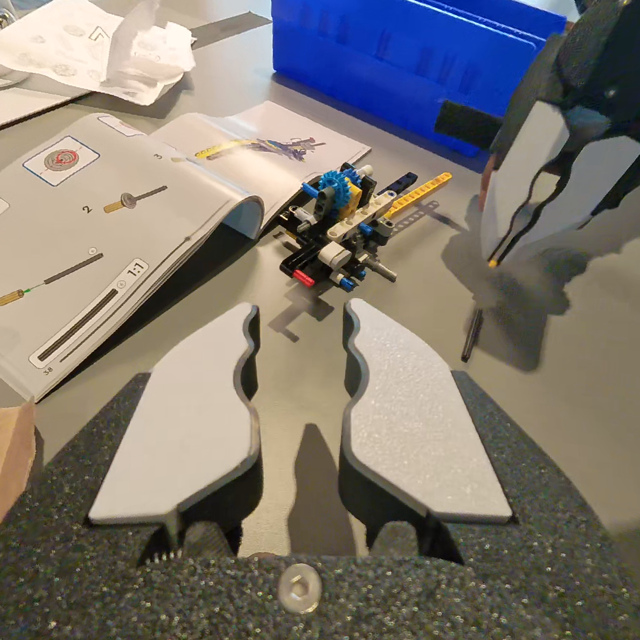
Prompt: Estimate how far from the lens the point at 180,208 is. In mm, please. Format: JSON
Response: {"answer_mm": 214}

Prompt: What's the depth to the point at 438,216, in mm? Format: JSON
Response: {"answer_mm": 329}

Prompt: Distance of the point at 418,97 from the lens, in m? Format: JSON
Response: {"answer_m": 0.402}

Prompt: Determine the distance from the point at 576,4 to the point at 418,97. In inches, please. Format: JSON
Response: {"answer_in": 91.2}

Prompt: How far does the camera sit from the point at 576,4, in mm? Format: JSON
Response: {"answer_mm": 1945}

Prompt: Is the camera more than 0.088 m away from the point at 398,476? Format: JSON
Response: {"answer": false}

